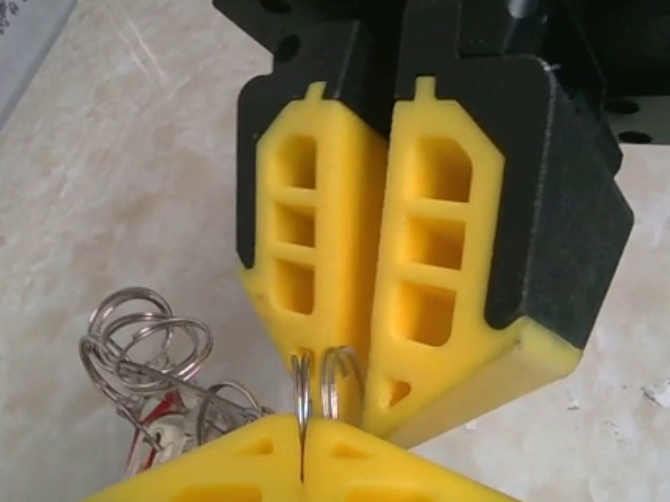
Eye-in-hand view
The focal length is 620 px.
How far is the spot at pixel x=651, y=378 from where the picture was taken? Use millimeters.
336

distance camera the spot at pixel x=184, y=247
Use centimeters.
47.6

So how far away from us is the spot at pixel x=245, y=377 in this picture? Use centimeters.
40.1

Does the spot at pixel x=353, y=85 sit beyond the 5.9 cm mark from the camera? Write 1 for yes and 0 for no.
1

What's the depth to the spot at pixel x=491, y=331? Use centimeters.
9.2

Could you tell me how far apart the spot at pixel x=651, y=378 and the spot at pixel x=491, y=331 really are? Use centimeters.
28.8

